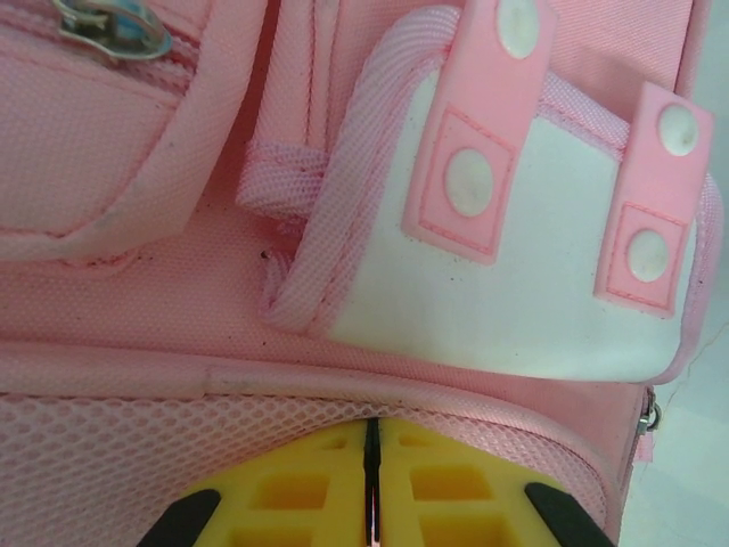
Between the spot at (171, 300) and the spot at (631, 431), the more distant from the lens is the spot at (631, 431).
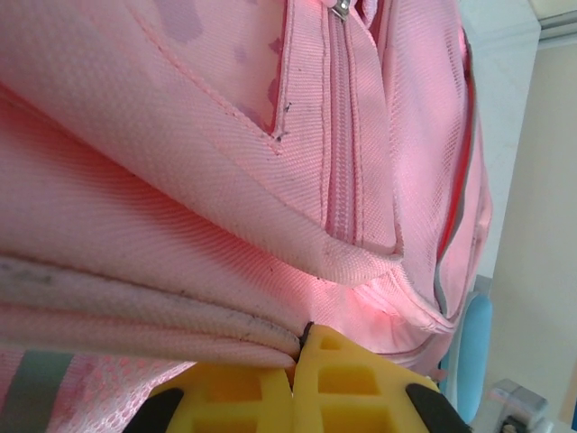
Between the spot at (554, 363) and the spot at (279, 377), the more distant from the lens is the spot at (554, 363).
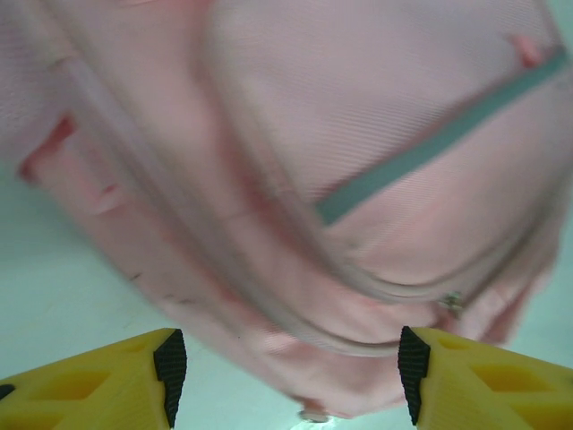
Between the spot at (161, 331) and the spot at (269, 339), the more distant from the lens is the spot at (269, 339).
